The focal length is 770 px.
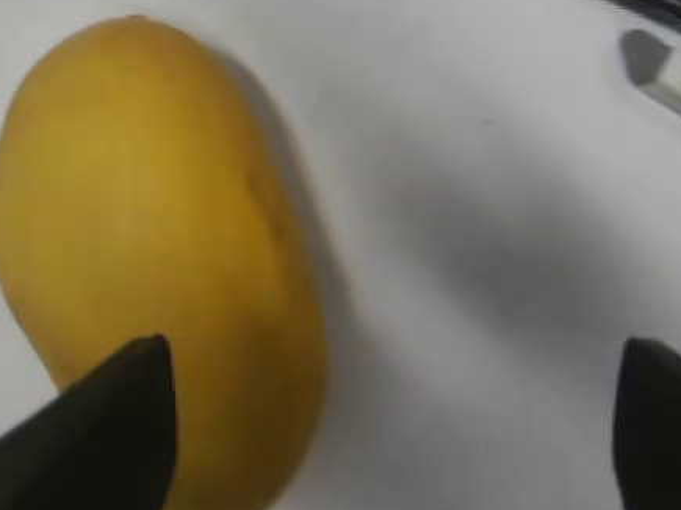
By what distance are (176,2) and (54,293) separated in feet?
0.30

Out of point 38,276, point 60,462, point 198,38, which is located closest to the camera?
point 60,462

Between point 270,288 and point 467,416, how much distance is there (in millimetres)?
75

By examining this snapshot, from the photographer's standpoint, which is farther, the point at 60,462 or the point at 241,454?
the point at 241,454

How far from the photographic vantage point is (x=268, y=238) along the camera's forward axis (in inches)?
6.66

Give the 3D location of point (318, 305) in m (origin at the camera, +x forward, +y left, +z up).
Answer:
(0.191, 0.005, -0.012)

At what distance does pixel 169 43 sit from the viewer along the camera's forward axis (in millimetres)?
174

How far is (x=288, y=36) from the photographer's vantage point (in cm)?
20.7

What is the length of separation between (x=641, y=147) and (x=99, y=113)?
142 mm

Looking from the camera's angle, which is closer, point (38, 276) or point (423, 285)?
point (38, 276)

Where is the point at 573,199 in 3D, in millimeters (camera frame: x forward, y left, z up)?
(209, -64, 15)

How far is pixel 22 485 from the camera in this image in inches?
3.21

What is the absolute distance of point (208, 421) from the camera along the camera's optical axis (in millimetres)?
159

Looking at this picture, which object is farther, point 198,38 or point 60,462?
point 198,38

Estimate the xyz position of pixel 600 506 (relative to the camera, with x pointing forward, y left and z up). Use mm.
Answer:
(212, -70, -67)

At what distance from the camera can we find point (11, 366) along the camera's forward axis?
208 millimetres

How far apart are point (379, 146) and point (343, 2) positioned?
4.1 cm

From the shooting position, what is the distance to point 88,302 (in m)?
0.16

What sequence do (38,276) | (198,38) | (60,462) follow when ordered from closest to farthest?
(60,462) → (38,276) → (198,38)

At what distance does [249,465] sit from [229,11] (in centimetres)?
11.7

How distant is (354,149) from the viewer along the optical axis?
0.683 ft

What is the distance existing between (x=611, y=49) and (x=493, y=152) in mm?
44

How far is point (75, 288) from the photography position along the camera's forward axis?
15.6 cm
